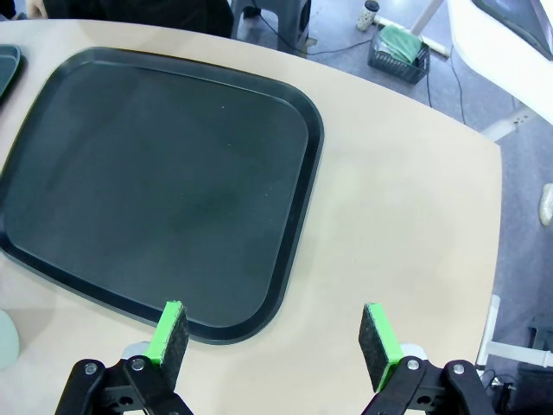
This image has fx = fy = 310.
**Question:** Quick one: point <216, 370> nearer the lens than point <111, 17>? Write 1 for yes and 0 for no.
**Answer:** 1

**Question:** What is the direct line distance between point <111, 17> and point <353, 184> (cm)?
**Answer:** distance from point <111, 17> to point <353, 184> is roughly 43.1 cm

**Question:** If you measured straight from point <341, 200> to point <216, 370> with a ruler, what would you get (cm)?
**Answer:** The straight-line distance between point <341, 200> and point <216, 370> is 20.5 cm.

